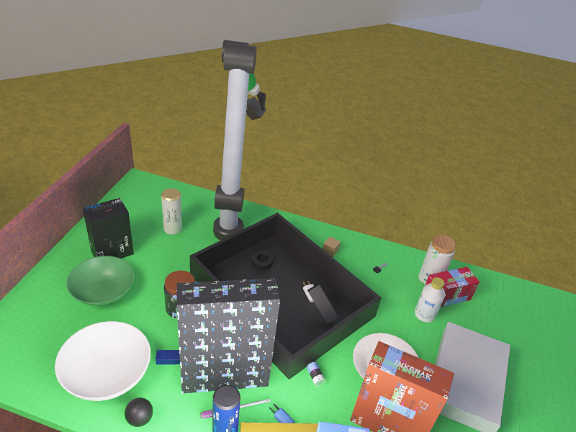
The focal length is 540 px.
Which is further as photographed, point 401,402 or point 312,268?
point 312,268

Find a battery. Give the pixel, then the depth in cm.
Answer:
(315, 373), 120.9 cm

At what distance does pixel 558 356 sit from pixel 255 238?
842 mm

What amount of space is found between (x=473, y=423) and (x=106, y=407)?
0.79 meters

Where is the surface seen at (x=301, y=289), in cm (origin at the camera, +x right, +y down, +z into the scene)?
(3.5, 19.6, 142.5)

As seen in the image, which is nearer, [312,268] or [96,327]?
[96,327]

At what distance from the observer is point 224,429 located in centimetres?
105.6

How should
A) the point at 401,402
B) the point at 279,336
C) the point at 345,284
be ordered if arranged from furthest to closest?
the point at 345,284 > the point at 279,336 > the point at 401,402

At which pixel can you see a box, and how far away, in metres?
[474,377], 1.216 metres

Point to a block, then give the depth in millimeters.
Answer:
(322,303), 1327 millimeters

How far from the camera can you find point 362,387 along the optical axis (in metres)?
1.07

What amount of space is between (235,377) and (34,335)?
48.8 centimetres

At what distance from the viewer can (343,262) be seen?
1523mm

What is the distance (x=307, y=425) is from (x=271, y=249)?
1.812ft

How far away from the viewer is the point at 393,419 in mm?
1084

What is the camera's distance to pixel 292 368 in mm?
1195

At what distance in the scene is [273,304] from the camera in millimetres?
1015

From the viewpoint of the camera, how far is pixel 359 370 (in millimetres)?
1234

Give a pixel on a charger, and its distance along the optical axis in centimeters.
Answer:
(281, 415), 113.0 centimeters

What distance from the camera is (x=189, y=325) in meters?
1.02

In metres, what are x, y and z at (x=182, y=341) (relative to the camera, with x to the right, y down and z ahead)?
(-0.206, 0.246, 1.046)
